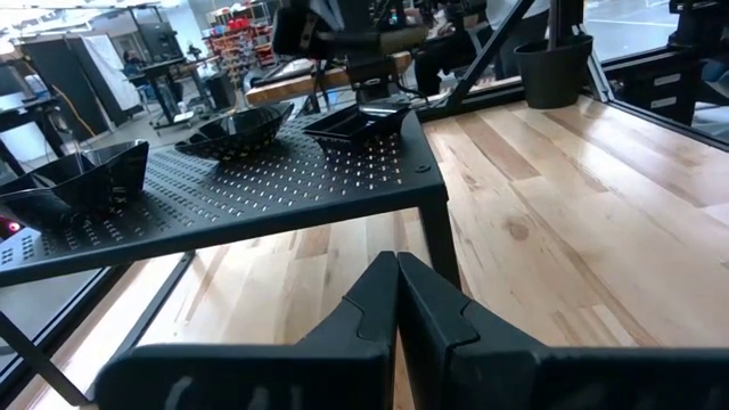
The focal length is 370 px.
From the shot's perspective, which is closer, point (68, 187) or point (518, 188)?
point (68, 187)

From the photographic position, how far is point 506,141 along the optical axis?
1.844 ft

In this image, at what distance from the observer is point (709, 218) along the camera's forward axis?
12.50 inches

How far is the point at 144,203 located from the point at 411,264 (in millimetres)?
250

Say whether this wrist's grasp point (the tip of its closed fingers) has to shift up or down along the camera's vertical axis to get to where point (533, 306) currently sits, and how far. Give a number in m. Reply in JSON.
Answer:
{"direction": "down", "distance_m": 0.055}

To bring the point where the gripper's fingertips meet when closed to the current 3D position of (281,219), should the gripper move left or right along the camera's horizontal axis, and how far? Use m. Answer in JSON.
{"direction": "left", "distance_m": 0.057}

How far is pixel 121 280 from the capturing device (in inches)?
18.31

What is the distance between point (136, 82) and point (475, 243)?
13.276 ft

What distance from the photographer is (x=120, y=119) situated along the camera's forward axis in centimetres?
360.9

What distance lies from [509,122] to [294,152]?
18.36 inches

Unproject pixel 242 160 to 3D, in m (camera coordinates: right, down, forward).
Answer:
(-0.105, -0.041, 0.309)

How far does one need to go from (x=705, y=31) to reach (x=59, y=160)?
101.2 cm

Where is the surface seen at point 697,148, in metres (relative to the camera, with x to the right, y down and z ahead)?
(0.378, -0.069, 0.418)

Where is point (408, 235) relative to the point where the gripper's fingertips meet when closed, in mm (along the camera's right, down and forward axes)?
(35, 10, 296)

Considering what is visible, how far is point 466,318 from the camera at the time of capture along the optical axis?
67 millimetres

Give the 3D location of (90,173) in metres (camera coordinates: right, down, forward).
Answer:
(-0.190, -0.024, 0.251)

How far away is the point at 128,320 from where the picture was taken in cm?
38.7

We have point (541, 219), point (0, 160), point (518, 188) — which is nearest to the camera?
point (541, 219)

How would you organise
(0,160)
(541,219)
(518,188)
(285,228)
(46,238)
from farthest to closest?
(0,160)
(518,188)
(541,219)
(46,238)
(285,228)

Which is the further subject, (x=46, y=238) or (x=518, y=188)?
(x=518, y=188)

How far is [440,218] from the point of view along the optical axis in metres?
0.204

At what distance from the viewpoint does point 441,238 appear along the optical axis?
212mm

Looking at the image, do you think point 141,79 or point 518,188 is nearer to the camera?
point 518,188

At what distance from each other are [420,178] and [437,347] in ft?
0.470

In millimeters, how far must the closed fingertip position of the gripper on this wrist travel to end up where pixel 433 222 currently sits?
100

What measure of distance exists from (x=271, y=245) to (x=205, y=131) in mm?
173

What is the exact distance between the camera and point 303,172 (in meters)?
0.250
